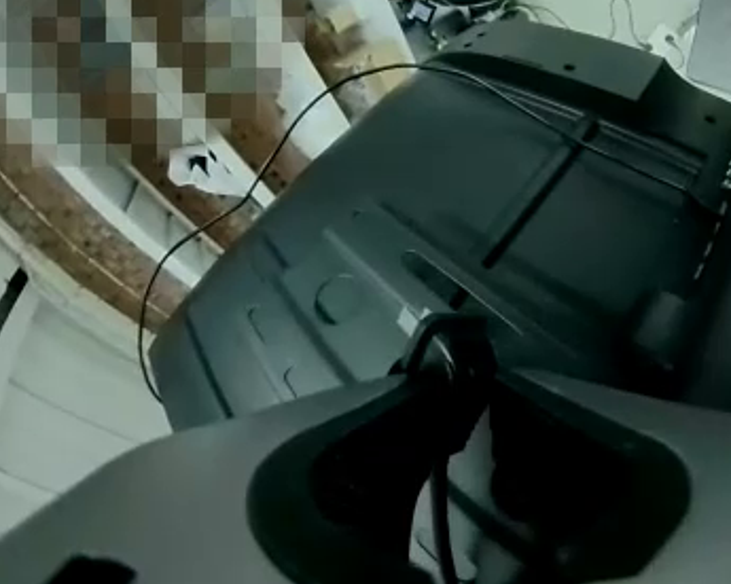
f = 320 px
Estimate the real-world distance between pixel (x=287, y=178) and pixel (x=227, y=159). 787 millimeters
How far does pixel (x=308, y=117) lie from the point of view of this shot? 1195 millimeters
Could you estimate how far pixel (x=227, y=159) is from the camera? 1071 millimeters
